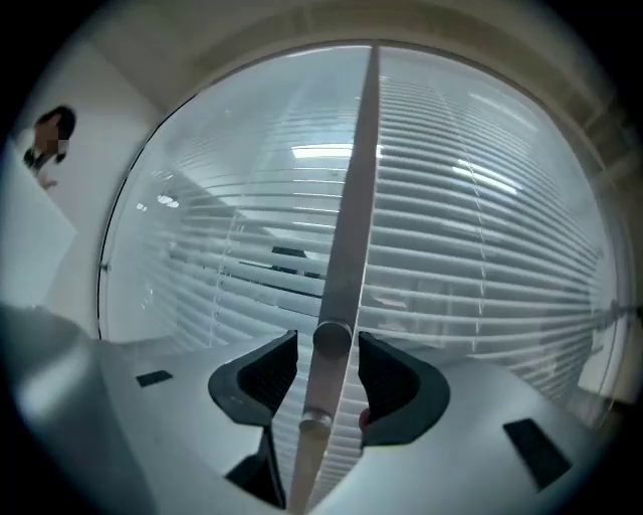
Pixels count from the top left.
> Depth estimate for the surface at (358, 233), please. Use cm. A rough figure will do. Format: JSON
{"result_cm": 13}
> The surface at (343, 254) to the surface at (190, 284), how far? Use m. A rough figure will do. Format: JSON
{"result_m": 0.24}
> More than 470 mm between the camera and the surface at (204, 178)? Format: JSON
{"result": false}
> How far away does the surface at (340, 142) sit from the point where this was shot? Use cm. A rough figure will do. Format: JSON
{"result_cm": 19}
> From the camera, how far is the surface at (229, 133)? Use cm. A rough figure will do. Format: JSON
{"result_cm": 26}
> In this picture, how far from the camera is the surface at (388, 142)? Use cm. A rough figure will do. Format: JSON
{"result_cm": 17}
